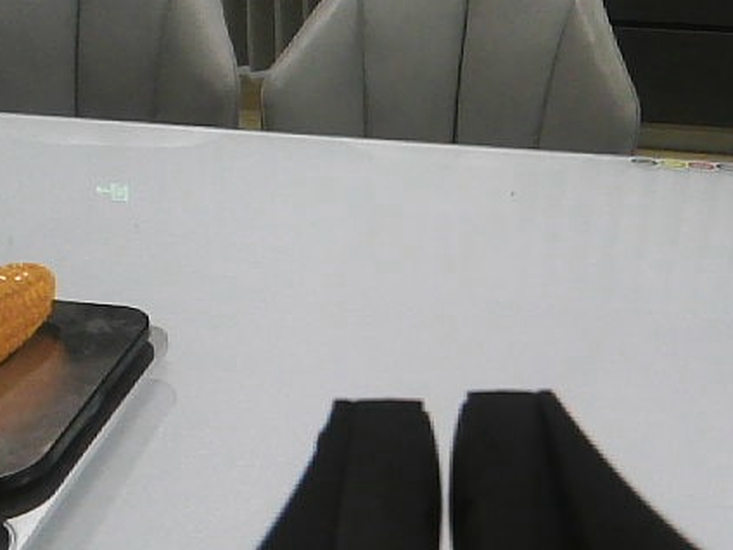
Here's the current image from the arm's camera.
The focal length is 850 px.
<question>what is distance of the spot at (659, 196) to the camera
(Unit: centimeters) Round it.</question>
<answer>75 centimeters.</answer>
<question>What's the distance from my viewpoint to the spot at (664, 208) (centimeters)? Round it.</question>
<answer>73 centimeters.</answer>
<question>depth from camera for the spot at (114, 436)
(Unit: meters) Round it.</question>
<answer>0.43 meters.</answer>
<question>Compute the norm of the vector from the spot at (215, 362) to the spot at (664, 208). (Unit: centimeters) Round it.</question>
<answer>43 centimeters.</answer>
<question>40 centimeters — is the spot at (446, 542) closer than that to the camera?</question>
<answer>Yep.</answer>
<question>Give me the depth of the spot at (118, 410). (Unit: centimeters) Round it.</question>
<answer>42 centimeters.</answer>
